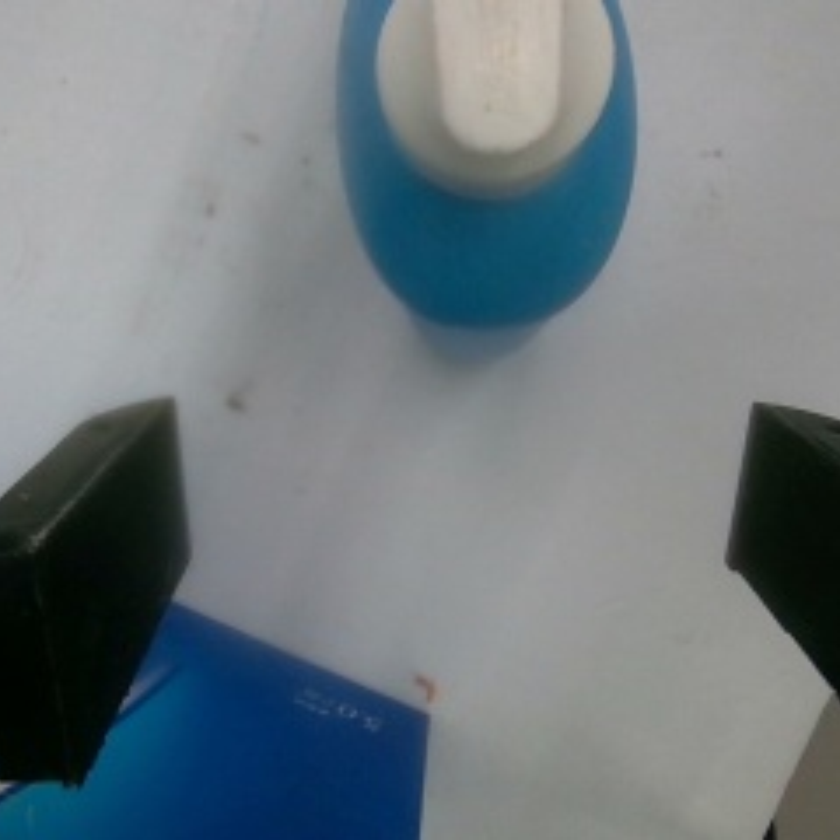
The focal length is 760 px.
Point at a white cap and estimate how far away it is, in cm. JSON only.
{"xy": [491, 78], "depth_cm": 9.5}
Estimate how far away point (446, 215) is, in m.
0.118
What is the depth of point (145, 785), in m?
0.199
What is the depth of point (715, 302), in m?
0.285
